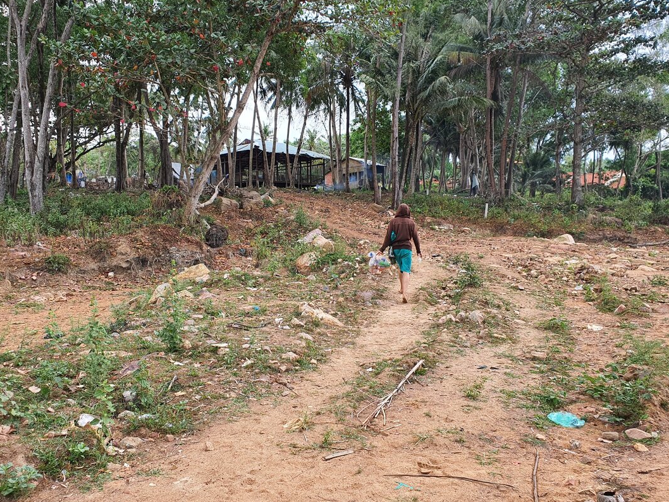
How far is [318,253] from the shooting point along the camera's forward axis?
31.0ft

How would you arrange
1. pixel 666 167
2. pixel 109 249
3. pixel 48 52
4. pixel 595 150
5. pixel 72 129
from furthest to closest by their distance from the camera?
pixel 666 167
pixel 595 150
pixel 72 129
pixel 48 52
pixel 109 249

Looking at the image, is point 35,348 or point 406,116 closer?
point 35,348

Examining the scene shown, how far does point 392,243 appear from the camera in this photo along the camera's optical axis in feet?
24.5

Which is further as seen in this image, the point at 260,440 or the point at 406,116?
the point at 406,116

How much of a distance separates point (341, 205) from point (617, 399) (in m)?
14.8

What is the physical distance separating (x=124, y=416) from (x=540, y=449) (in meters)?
2.99

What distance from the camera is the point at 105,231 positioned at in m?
9.50

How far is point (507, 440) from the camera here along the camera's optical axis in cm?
305

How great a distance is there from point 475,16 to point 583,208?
9.54m

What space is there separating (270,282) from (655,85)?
28.9m

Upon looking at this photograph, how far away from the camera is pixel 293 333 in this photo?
207 inches

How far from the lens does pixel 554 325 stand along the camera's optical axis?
5.75 metres

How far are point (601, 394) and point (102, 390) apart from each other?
400 cm

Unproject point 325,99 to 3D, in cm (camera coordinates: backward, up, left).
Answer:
(-2278, 805, 49)

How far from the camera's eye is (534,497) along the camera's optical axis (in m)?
2.36

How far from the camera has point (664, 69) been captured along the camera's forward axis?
17.4 meters

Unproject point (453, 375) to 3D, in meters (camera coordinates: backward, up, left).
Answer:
(-4.30, -1.21, -1.16)

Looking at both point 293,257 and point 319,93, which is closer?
point 293,257

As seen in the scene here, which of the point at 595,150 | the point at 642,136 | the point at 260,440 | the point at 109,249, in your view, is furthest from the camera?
the point at 595,150

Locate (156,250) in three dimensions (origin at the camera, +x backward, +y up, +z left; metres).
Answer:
(-9.23, 0.02, 3.83)

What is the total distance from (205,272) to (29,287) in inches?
116

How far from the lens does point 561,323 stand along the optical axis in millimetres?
5741
